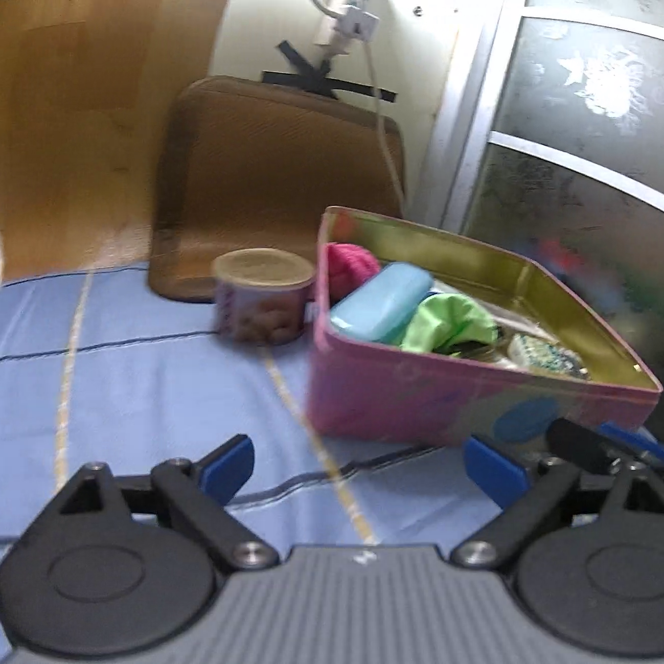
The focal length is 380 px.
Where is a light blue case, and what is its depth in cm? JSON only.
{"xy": [376, 312], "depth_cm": 29.1}
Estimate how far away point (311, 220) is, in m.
0.49
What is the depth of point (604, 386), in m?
0.23
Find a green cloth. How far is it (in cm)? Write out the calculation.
Pixel: (444, 321)
Edges: (408, 324), (493, 320)
Size in the image = √((493 - 408)² + (324 - 320)²) = 85 px
Actual size ≈ 6.4 cm
Depth = focal length × actual size / size in the image = 380 × 6.4 / 85 = 28.6 cm
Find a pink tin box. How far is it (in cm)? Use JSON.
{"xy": [368, 390], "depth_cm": 20.8}
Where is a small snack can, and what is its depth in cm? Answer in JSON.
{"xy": [262, 286], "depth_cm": 26.7}
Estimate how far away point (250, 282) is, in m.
0.27
